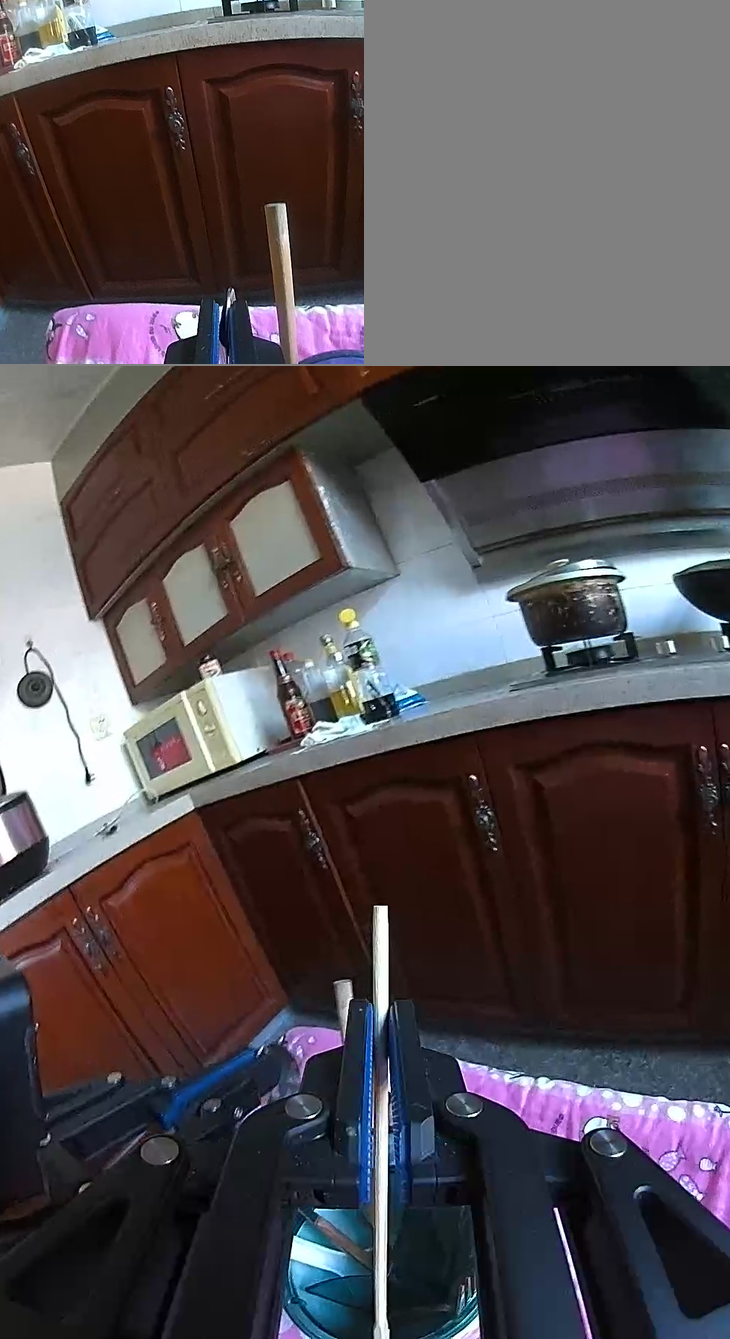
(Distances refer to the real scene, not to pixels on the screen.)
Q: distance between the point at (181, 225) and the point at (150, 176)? ~15.5 centimeters
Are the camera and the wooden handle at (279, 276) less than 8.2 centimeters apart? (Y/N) N
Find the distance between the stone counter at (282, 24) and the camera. ~63.9 centimeters
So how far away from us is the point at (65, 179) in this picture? ~88.5 centimeters
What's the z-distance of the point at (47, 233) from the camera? ~97.0 centimeters
